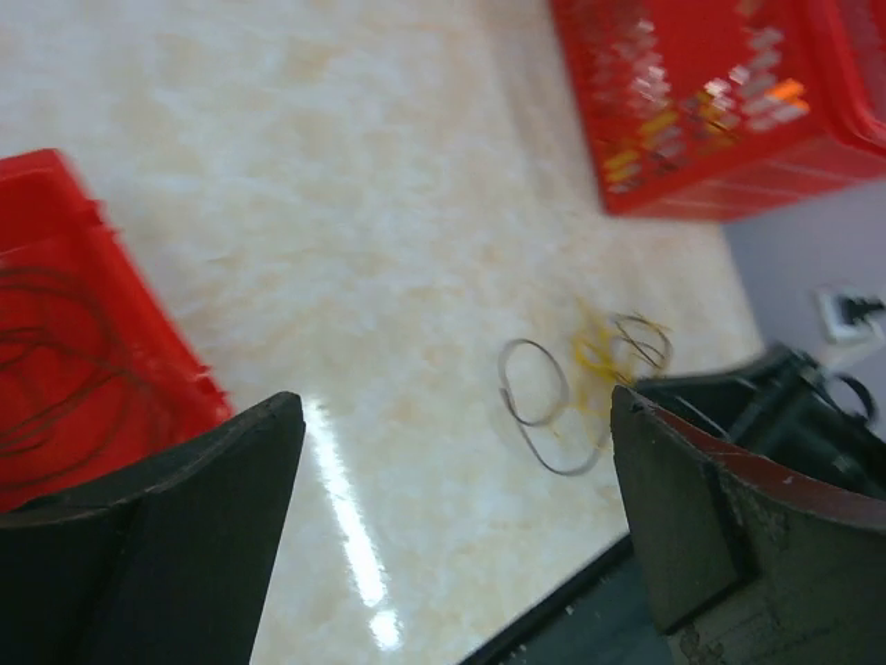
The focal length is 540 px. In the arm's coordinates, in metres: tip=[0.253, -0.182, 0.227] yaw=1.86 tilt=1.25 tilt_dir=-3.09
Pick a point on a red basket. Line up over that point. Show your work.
Red basket: pixel (103, 388)
Spot straight below the gripper: (253, 455)
Gap right in the image ~ -0.084 m
Gap up in the image ~ 0.031 m
Image right, in the arm's axes = (cos(yaw), sin(yaw)) = (cos(1.86), sin(1.86)) = (-0.285, 0.958)
Image up, in the arm's axes = (-sin(yaw), cos(yaw)) = (-0.958, -0.285)
Move = gap right * image right + gap up * image up = -0.084 * (-0.285, 0.958) + 0.031 * (-0.958, -0.285) = (-0.006, -0.089) m
Goal = tip + move = (0.253, -0.182) + (-0.006, -0.089) = (0.247, -0.271) m
Length of the move = sqrt((-0.006)**2 + (-0.089)**2) = 0.089 m
Lined up before the move (within 0.02 m)? 0.089 >= 0.02, so no
